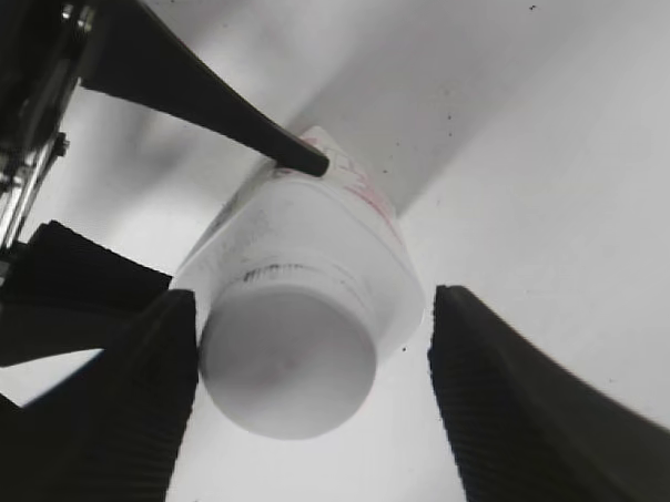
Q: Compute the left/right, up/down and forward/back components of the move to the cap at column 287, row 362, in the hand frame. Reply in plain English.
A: The fingertips need to go 0.2 inches to the left, 0.0 inches down and 0.4 inches back.
